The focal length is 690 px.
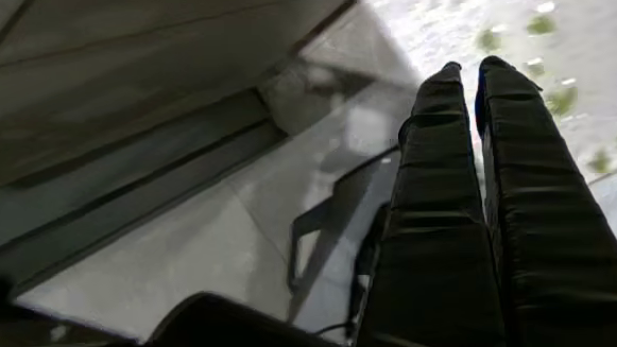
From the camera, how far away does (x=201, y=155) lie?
116.2 cm

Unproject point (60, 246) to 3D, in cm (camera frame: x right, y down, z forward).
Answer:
(-30.7, 9.0, 92.9)

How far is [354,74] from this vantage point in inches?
50.41

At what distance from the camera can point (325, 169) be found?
4.477 feet

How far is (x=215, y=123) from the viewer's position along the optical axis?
1210 mm

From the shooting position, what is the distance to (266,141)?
1.321m

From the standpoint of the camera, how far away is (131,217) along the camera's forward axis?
1029mm

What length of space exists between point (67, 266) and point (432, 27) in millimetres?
765

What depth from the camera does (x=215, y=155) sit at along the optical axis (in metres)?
1.188

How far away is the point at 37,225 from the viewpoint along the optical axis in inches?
35.89

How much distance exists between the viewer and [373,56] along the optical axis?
1244mm

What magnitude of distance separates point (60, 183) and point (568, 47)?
32.15 inches

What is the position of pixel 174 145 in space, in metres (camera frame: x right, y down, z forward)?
(-0.207, -0.045, 1.125)

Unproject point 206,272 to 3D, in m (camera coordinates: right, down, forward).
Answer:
(-0.205, 0.202, 1.487)
